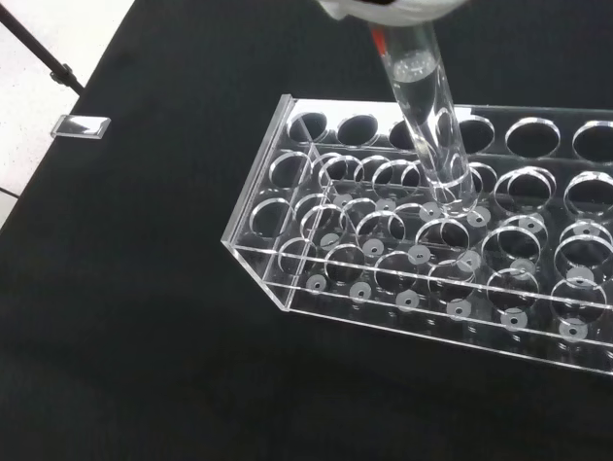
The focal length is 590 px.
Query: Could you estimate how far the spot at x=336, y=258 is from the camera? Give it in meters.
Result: 0.299 meters
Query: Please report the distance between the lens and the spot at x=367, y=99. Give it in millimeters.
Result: 358 millimeters
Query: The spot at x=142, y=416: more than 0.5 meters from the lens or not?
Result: No
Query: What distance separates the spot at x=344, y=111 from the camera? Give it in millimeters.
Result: 266 millimeters
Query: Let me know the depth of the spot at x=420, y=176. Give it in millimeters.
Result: 303 millimeters
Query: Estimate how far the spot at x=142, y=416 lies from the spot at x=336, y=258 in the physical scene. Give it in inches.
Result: 4.9 inches
